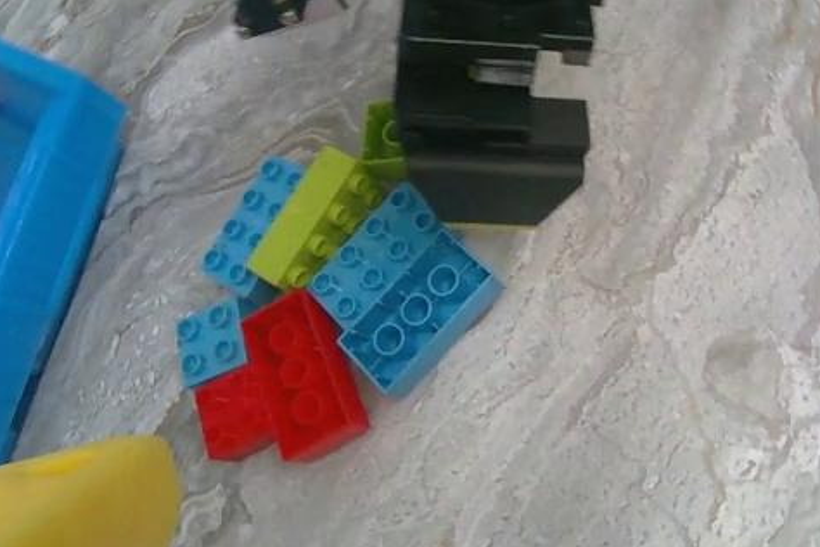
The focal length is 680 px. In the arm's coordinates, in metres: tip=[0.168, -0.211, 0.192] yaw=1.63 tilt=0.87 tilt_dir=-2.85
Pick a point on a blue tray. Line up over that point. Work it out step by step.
Blue tray: at (26, 270)
Spot straight below the gripper: (638, 494)
Error right in the picture ≈ -0.261 m
Error up in the picture ≈ 0.093 m
Picture right, in the arm's axes = (cos(yaw), sin(yaw)) = (cos(1.63), sin(1.63)) = (-0.059, 0.998)
Picture up, in the arm's axes = (-sin(yaw), cos(yaw)) = (-0.998, -0.059)
Move = error right · picture right + error up · picture up = -0.261 · (-0.059, 0.998) + 0.093 · (-0.998, -0.059) = (-0.077, -0.266) m
Goal = tip + move = (0.168, -0.211) + (-0.077, -0.266) = (0.091, -0.477) m
Distance to move = √((-0.077)² + (-0.266)²) = 0.277 m
Already lined up (within 0.02 m)? 0.277 ≥ 0.02, so no
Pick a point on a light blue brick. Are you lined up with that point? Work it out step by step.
Light blue brick: at (402, 336)
Spot straight below the gripper: (638, 494)
Error right in the picture ≈ -0.087 m
Error up in the picture ≈ 0.059 m
Picture right, in the arm's axes = (cos(yaw), sin(yaw)) = (cos(1.63), sin(1.63)) = (-0.059, 0.998)
Picture up, in the arm's axes = (-sin(yaw), cos(yaw)) = (-0.998, -0.059)
Move = error right · picture right + error up · picture up = -0.087 · (-0.059, 0.998) + 0.059 · (-0.998, -0.059) = (-0.054, -0.090) m
Goal = tip + move = (0.168, -0.211) + (-0.054, -0.090) = (0.114, -0.301) m
Distance to move = √((-0.054)² + (-0.090)²) = 0.105 m
Lined up (within 0.02 m)? 0.105 ≥ 0.02, so no
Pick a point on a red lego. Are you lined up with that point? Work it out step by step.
Red lego: at (317, 414)
Spot straight below the gripper: (638, 494)
Error right in the picture ≈ -0.120 m
Error up in the picture ≈ 0.029 m
Picture right, in the arm's axes = (cos(yaw), sin(yaw)) = (cos(1.63), sin(1.63)) = (-0.059, 0.998)
Picture up, in the arm's axes = (-sin(yaw), cos(yaw)) = (-0.998, -0.059)
Move = error right · picture right + error up · picture up = -0.120 · (-0.059, 0.998) + 0.029 · (-0.998, -0.059) = (-0.022, -0.121) m
Goal = tip + move = (0.168, -0.211) + (-0.022, -0.121) = (0.146, -0.332) m
Distance to move = √((-0.022)² + (-0.121)²) = 0.123 m
Lined up (within 0.02 m)? 0.123 ≥ 0.02, so no
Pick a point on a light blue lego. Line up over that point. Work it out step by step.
Light blue lego: at (210, 333)
Spot straight below the gripper: (638, 494)
Error right in the picture ≈ -0.179 m
Error up in the picture ≈ 0.066 m
Picture right, in the arm's axes = (cos(yaw), sin(yaw)) = (cos(1.63), sin(1.63)) = (-0.059, 0.998)
Picture up, in the arm's axes = (-sin(yaw), cos(yaw)) = (-0.998, -0.059)
Move = error right · picture right + error up · picture up = -0.179 · (-0.059, 0.998) + 0.066 · (-0.998, -0.059) = (-0.055, -0.183) m
Goal = tip + move = (0.168, -0.211) + (-0.055, -0.183) = (0.113, -0.394) m
Distance to move = √((-0.055)² + (-0.183)²) = 0.191 m
Already lined up (within 0.02 m)? 0.191 ≥ 0.02, so no
